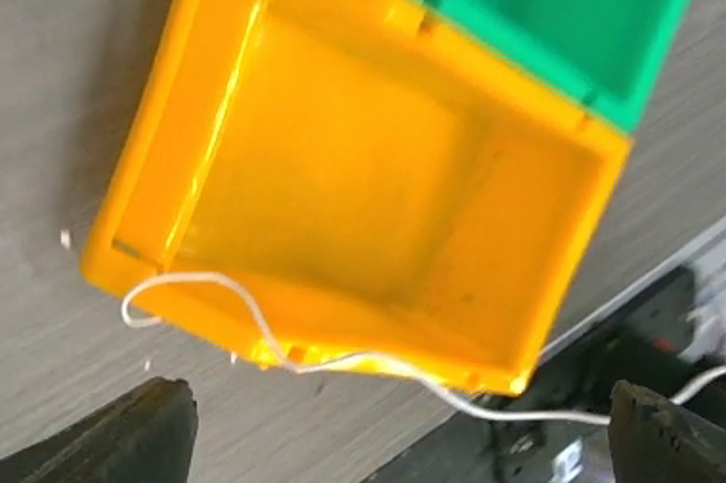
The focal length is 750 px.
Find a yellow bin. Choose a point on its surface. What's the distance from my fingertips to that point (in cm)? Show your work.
Where the fingertips would meet: at (399, 397), depth ≈ 14.9 cm
Yellow bin: at (335, 153), depth ≈ 31.8 cm
Ahead = object depth − fingertip depth = 31.8 − 14.9 = 16.9 cm
Right of the fingertips ≈ -3.1 cm
Down from the fingertips ≈ -8.3 cm
Straight-line distance = √(ahead² + right² + down²) = √(16.9² + (-3.1)² + (-8.3)²) = 19.1 cm
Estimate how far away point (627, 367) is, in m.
0.463
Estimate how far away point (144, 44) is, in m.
0.258
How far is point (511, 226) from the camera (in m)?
0.337
